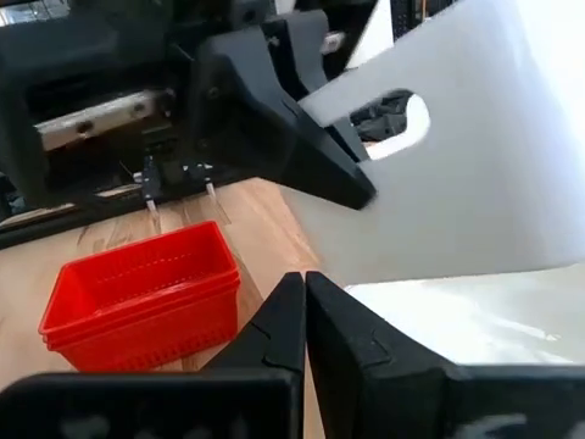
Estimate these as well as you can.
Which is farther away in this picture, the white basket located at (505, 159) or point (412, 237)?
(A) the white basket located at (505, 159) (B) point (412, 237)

(B)

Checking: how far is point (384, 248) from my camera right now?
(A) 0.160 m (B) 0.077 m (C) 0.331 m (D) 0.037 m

(A)

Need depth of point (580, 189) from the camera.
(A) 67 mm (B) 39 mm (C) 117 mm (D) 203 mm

(C)

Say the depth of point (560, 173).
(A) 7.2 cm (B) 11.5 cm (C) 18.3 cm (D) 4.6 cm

(B)

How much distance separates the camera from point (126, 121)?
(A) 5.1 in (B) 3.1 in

(A)

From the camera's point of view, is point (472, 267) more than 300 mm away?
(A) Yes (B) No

(B)

